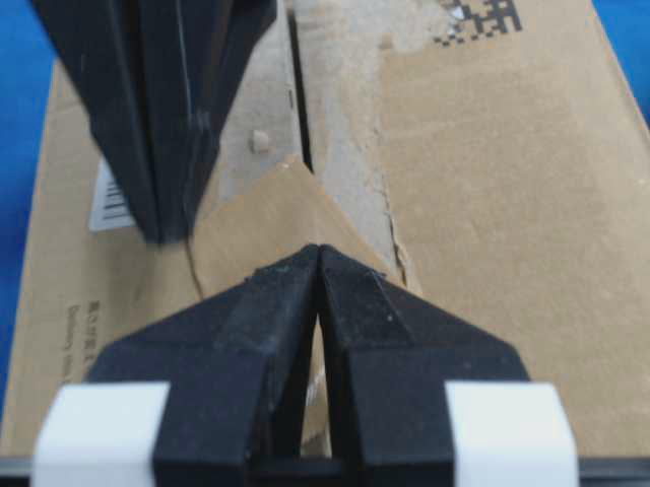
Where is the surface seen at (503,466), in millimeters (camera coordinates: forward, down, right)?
(60, 21, 18)

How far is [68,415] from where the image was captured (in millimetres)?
63

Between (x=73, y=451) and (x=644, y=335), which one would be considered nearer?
(x=73, y=451)

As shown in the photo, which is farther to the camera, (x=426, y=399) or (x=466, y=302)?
(x=466, y=302)

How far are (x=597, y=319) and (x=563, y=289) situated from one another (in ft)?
0.036

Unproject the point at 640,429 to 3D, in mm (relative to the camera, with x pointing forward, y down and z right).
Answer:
(146, 43, 74)

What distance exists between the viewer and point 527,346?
16.1 centimetres

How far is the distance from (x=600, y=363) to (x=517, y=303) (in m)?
0.024

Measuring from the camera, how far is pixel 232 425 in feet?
0.203

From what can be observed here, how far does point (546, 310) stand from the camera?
0.164 m

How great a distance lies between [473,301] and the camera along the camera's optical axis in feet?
0.555

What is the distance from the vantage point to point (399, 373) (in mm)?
69

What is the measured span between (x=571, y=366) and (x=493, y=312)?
0.023 meters

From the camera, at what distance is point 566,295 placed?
0.165m

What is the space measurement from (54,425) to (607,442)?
128 mm

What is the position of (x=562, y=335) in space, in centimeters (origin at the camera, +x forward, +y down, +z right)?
(16.0, 2.4, 6.2)

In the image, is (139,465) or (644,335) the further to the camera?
(644,335)

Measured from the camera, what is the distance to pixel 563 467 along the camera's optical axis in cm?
6.0

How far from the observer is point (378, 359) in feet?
0.234

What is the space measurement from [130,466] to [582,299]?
0.135m
